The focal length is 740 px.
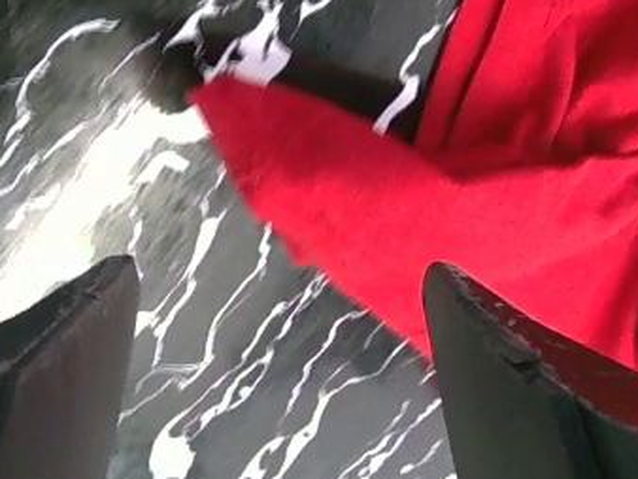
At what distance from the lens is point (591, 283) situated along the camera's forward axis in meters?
0.372

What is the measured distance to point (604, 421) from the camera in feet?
0.235

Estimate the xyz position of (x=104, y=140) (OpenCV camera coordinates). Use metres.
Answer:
(-0.051, -0.024, 0.173)

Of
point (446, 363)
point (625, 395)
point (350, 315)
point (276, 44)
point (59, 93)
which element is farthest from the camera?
point (350, 315)

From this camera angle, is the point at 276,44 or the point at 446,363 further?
the point at 276,44

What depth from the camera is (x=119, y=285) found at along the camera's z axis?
0.131 m

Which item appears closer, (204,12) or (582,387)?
(582,387)

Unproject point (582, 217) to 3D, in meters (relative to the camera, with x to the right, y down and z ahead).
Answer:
(0.095, -0.008, 0.270)

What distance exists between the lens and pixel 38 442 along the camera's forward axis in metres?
0.091

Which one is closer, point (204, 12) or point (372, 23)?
point (204, 12)

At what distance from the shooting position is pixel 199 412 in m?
0.256

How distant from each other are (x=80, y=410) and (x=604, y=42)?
8.29 inches

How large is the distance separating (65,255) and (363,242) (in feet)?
0.254

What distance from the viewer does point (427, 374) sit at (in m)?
0.335

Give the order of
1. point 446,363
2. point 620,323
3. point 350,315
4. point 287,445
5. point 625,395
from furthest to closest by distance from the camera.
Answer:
1. point 620,323
2. point 287,445
3. point 350,315
4. point 446,363
5. point 625,395

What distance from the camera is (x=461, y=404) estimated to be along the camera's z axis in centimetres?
12.4

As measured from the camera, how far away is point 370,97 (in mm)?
216

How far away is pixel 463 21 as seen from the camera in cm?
21.8

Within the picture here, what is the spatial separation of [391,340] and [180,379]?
96 millimetres

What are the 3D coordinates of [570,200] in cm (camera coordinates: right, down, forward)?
(8.7, -1.4, 25.7)

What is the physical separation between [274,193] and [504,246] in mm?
94

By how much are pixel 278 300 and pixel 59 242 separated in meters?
0.084

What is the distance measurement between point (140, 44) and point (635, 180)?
0.217 m
